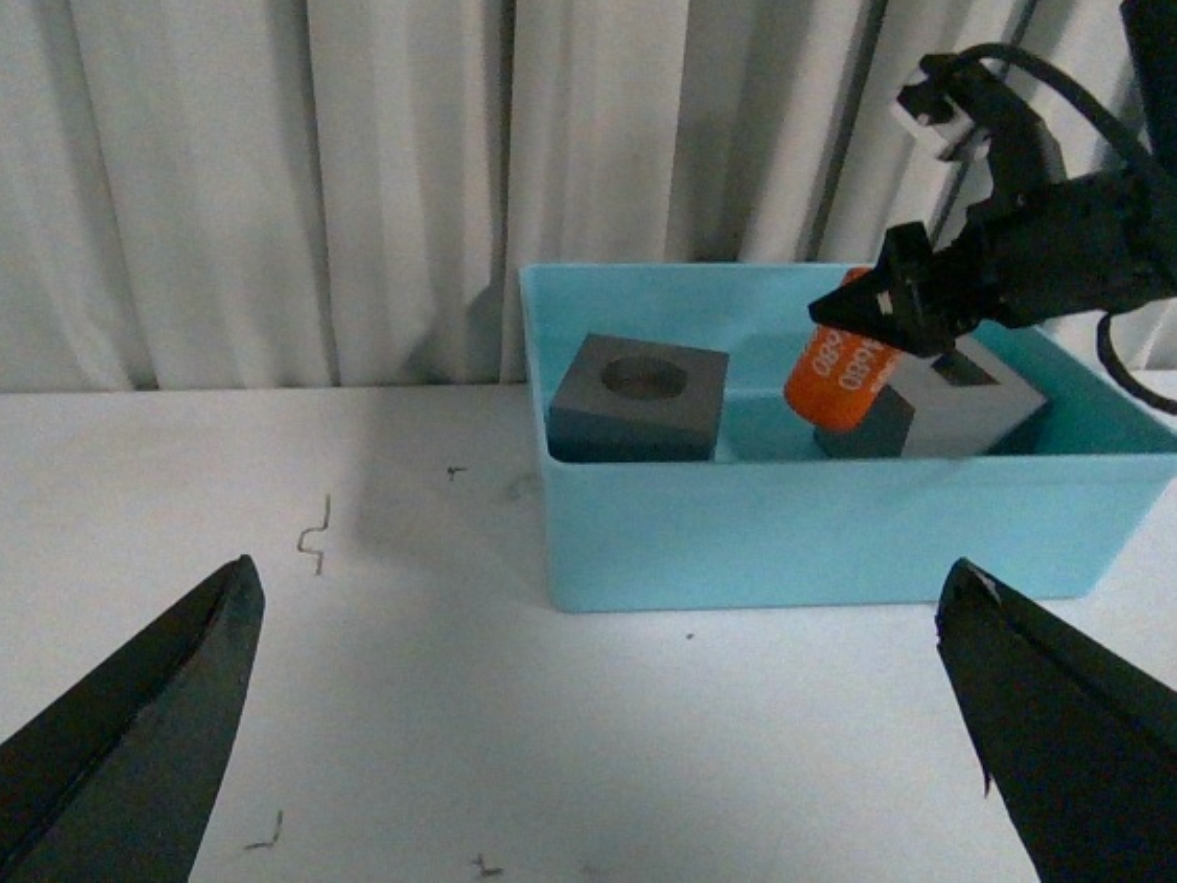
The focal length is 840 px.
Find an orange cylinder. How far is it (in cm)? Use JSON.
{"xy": [845, 369], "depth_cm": 42.6}
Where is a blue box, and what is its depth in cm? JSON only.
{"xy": [766, 526], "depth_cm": 40.3}
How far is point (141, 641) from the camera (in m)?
0.082
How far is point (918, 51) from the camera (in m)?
0.517
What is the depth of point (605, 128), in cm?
52.1
